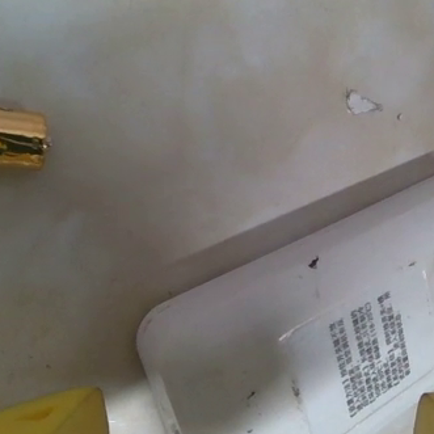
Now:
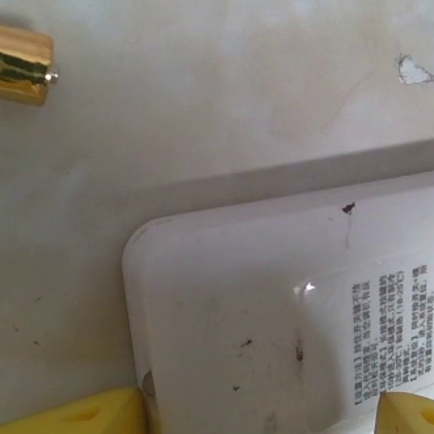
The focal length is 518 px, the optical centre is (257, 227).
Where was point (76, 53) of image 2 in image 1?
[65, 121]
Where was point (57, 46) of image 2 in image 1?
[48, 120]
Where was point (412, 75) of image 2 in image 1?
[359, 106]
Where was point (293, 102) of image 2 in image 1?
[254, 142]
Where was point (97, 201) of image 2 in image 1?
[91, 243]
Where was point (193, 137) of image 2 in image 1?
[169, 180]
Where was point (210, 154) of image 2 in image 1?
[185, 193]
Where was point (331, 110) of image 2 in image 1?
[288, 145]
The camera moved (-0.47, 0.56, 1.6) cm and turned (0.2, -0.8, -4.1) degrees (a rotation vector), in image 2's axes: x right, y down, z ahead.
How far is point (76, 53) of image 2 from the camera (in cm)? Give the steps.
In image 1: (65, 121)
Lens distortion: small
With the camera's turn undone = (65, 121) rotated by (-0.2, 0.8, 4.1) degrees = (81, 110)
Shift in y = 110 - 53 = 57 px
Pixels from centre = 110 - 227 = -117 px
Depth = (focal length * move down - pixels from centre * move ahead) / shift = (518 * 0.56 - (-117) * 1.6) / 57 = (290.08 - (-187.2)) / 57 = 477.28 / 57 = 8.4 cm
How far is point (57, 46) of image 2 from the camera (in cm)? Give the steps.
In image 1: (48, 120)
Lens distortion: small
With the camera's turn undone = (48, 120) rotated by (-0.2, 0.8, 4.1) degrees = (65, 108)
Shift in y = 108 - 46 = 62 px
Pixels from centre = 108 - 227 = -119 px
Depth = (focal length * move down - pixels from centre * move ahead) / shift = (518 * 0.56 - (-119) * 1.6) / 62 = (290.08 - (-190.4)) / 62 = 480.48 / 62 = 7.7 cm
